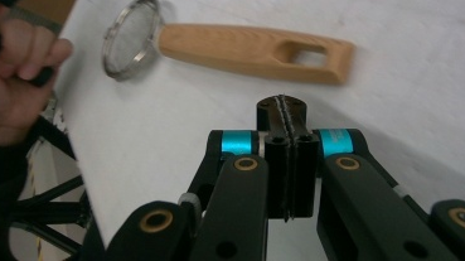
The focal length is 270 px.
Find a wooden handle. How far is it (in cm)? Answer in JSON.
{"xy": [246, 49], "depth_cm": 12.2}
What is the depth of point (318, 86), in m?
0.113
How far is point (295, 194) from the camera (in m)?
0.075
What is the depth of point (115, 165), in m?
0.200
